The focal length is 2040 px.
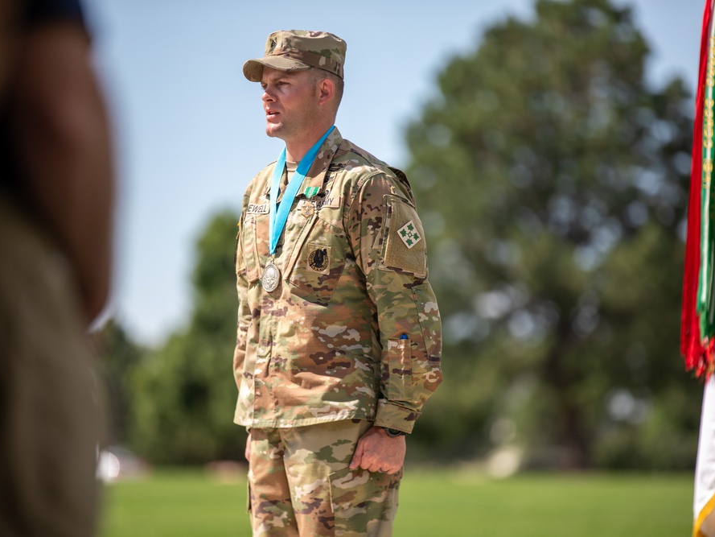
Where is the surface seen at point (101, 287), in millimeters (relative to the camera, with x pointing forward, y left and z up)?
(3777, 472, -34)

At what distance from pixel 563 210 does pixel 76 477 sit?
74210 millimetres

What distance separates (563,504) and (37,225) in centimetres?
2674

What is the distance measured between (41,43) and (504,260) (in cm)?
7297

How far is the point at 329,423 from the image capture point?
24.6ft

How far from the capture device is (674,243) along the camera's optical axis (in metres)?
72.3

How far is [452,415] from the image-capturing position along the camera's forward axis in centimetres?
7829

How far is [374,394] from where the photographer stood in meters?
7.67

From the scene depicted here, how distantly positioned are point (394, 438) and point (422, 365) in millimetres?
291

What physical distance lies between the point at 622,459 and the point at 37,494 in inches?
2753

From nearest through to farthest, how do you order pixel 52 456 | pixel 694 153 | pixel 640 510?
pixel 52 456
pixel 694 153
pixel 640 510

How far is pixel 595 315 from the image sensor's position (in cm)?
7344

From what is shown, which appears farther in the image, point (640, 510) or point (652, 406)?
point (652, 406)

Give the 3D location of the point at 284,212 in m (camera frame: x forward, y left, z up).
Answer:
(8.06, 0.29, 0.22)

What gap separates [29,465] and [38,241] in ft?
1.30

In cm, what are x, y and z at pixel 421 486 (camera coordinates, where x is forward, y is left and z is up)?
(4321, -136, -461)

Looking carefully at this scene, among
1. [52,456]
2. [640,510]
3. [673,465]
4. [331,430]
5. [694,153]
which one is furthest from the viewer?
[673,465]

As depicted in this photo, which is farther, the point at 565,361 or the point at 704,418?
the point at 565,361

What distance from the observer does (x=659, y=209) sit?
245ft

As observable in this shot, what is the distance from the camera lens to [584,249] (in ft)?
250

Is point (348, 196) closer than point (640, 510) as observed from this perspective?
Yes

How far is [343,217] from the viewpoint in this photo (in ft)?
25.7

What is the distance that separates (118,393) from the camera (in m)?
4.53
